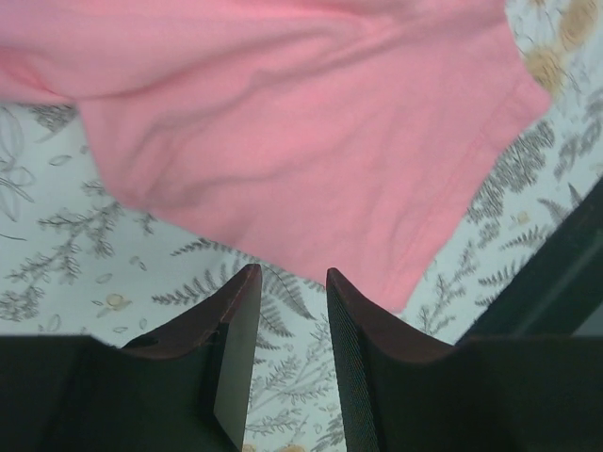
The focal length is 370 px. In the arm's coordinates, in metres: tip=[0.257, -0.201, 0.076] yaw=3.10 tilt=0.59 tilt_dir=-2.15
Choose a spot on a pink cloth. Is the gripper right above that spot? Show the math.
Pink cloth: pixel (317, 136)
Going straight down, the gripper lands at: (256, 222)
Gap right in the image ≈ 0.034 m
Gap up in the image ≈ 0.045 m
Image right, in the arm's axes = (cos(yaw), sin(yaw)) = (cos(3.10), sin(3.10)) = (-0.999, 0.042)
Image up, in the arm's axes = (-sin(yaw), cos(yaw)) = (-0.042, -0.999)
Move = gap right × image right + gap up × image up = 0.034 × (-0.999, 0.042) + 0.045 × (-0.042, -0.999) = (-0.036, -0.044) m
Target = tip + move = (0.257, -0.201) + (-0.036, -0.044) = (0.221, -0.245) m
Length of the move = √((-0.036)² + (-0.044)²) = 0.057 m
Lined up (within 0.02 m)? 0.057 ≥ 0.02, so no
